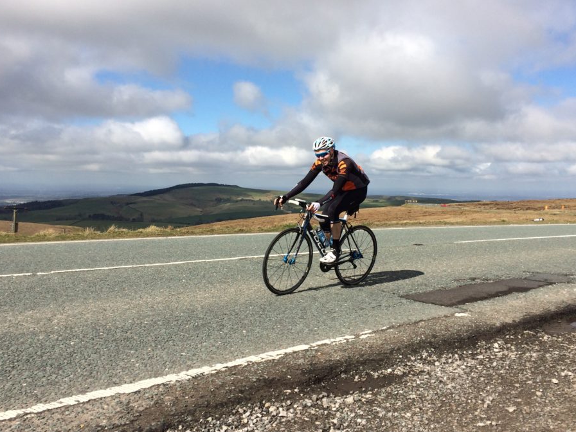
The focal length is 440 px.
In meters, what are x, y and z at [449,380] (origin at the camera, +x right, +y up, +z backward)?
(1.36, -1.38, -3.69)

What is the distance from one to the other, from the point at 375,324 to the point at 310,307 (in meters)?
1.04

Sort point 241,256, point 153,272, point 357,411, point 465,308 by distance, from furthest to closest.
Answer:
point 241,256 → point 153,272 → point 465,308 → point 357,411

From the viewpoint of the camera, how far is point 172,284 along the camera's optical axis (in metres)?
7.02

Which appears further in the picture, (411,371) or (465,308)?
(465,308)

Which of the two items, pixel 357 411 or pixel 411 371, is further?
pixel 411 371

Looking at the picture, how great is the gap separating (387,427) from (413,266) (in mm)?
6259

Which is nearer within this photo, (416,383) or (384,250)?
(416,383)

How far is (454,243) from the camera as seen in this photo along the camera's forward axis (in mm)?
12395

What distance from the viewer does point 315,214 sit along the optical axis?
6947 millimetres

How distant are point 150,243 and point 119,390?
8927 millimetres

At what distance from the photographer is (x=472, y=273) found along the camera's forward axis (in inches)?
325

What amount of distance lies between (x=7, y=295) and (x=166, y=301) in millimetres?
2319

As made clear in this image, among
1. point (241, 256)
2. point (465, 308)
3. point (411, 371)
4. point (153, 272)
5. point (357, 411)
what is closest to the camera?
point (357, 411)

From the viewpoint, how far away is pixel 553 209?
3562cm

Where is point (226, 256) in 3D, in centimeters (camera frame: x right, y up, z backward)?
(-138, -90, -982)

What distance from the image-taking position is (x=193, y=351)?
13.9 feet

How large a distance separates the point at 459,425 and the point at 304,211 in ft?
14.2

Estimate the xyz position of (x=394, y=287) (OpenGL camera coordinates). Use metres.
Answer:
(1.74, -1.17, -7.11)

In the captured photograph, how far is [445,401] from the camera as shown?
3.33m

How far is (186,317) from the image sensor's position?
534 centimetres

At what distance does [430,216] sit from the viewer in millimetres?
31684

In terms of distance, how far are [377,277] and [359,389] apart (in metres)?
4.55
